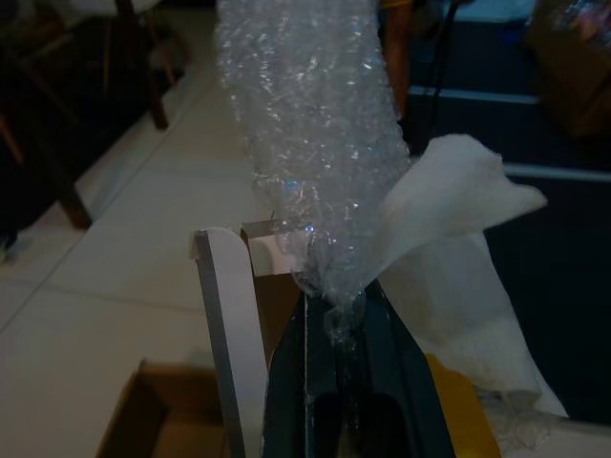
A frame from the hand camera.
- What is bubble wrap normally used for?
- Protecting fragile items during shipping
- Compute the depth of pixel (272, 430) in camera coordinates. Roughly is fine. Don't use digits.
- Six centimetres.
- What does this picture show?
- A dark gripper holds a piece of clear bubble wrap above open boxes and white wrapping material, in a dim room with a pale tiled floor and furniture legs in the background.
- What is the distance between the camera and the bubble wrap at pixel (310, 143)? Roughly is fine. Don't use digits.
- Nine centimetres.
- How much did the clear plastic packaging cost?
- Can't tell from the photo
